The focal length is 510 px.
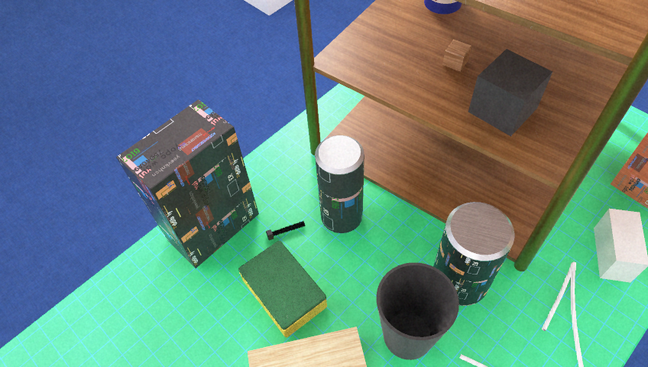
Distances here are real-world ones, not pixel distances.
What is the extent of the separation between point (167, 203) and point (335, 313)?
224 mm

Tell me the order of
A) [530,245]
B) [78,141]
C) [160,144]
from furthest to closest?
[78,141], [530,245], [160,144]

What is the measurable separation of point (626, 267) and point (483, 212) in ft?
0.631

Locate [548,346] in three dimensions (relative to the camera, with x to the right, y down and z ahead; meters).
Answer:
(0.241, 0.176, 0.554)

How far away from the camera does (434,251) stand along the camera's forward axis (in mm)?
624

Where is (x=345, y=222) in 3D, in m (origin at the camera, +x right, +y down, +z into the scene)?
(0.025, 0.046, 0.618)

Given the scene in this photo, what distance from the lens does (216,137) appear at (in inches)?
20.38

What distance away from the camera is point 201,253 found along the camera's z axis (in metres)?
0.615

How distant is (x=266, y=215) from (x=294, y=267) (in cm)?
10.5

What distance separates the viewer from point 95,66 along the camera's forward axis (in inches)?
70.43

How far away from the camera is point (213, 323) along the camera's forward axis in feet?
1.921

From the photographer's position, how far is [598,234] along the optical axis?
61.5cm

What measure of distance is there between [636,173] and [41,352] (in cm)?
72.7

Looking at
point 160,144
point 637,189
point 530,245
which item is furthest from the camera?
point 637,189

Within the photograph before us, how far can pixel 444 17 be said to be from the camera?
62.5cm

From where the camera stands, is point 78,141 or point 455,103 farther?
point 78,141

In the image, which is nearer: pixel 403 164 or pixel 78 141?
pixel 403 164

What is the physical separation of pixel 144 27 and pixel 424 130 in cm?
150.4

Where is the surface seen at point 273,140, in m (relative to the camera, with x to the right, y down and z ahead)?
(-0.072, -0.062, 0.736)

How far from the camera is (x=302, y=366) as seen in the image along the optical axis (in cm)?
52.3

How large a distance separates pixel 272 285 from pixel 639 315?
0.408m

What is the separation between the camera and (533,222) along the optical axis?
0.633 m

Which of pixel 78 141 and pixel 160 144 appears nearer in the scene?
pixel 160 144
